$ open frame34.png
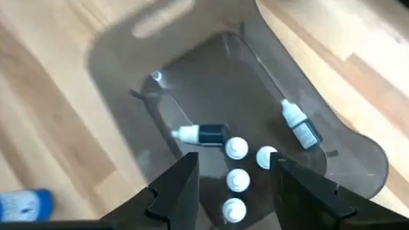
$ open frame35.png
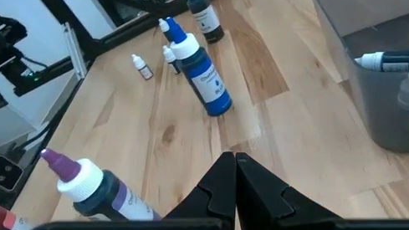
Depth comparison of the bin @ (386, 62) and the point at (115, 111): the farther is the point at (115, 111).
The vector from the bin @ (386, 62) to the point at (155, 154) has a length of 25cm.
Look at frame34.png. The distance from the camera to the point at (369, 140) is 24cm.
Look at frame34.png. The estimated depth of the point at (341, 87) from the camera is 25cm.
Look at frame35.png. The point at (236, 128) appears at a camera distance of 29cm.
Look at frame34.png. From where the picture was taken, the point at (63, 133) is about 28cm away.
